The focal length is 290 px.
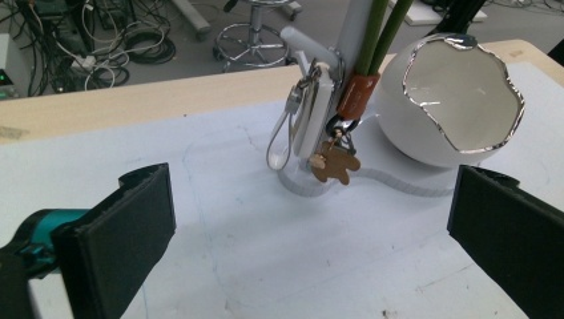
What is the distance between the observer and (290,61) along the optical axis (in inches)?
53.27

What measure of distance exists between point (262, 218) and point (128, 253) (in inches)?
7.85

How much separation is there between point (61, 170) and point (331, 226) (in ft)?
0.82

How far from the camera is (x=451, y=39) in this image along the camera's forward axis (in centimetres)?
26.7

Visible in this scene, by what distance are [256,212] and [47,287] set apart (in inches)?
6.36

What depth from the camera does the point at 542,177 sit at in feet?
1.14

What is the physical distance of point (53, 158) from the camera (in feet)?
0.86

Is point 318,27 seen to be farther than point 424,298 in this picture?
Yes

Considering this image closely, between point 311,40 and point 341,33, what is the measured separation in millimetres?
27

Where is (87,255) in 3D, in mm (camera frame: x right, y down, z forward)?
(-36, 18, 53)

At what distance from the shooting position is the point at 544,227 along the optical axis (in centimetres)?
6.4

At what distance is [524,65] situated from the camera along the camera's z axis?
19.82 inches

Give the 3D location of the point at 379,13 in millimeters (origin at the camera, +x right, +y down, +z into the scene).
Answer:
(50, -74, 146)

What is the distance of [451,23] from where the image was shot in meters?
1.25

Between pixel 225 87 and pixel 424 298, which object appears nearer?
pixel 424 298

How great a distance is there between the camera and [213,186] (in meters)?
0.27

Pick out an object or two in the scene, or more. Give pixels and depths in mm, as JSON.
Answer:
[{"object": "brown bear-shaped charm", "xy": [335, 165], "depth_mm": 246}]

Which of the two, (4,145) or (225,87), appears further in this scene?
(225,87)
